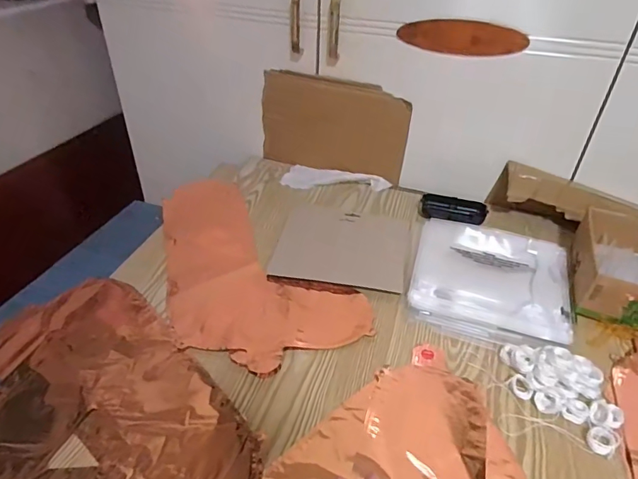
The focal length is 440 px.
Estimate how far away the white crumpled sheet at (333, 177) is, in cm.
81.9
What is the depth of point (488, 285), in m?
0.639
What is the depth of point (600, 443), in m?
0.445
